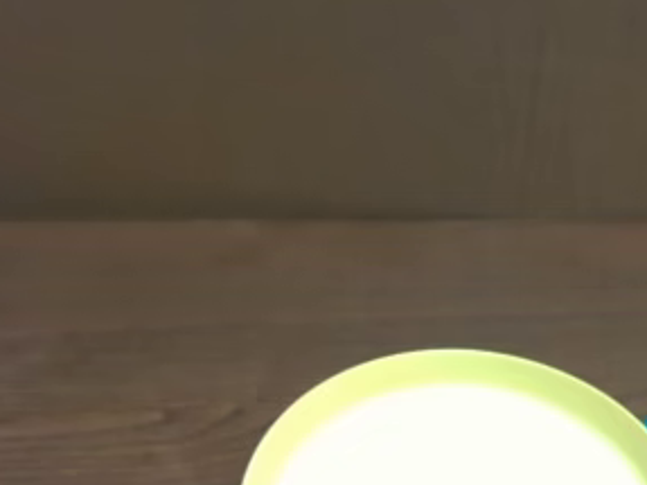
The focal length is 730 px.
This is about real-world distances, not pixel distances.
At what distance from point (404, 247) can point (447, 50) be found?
15.5 centimetres

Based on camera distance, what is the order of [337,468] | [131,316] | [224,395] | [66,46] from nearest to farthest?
[337,468], [224,395], [131,316], [66,46]

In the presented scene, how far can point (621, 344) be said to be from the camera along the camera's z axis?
0.441 m

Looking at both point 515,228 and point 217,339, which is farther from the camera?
point 515,228

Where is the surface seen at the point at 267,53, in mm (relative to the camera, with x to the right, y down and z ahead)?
(-38, -141, 581)

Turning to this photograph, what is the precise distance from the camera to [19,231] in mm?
619

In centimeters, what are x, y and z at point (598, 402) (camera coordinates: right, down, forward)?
(13.0, 7.6, 32.6)

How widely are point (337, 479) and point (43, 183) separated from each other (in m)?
0.418

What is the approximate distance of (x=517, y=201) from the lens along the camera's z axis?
622 mm

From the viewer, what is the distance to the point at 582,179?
609mm

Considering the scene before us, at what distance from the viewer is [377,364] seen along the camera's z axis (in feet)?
1.161

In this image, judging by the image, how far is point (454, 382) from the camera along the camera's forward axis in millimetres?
357

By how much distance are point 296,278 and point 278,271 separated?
0.63 inches

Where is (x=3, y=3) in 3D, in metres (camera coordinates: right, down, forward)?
(-0.218, -0.166, 0.582)

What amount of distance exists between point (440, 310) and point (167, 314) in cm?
17.6

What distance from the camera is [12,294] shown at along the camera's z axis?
1.731 ft

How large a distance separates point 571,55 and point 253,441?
0.387 m

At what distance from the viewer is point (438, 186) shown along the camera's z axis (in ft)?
2.034

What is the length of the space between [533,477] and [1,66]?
0.491 m

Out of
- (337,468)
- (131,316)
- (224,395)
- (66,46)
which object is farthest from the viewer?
(66,46)

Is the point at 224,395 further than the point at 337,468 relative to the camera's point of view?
Yes

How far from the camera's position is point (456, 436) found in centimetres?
33.6

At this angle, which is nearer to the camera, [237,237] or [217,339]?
[217,339]
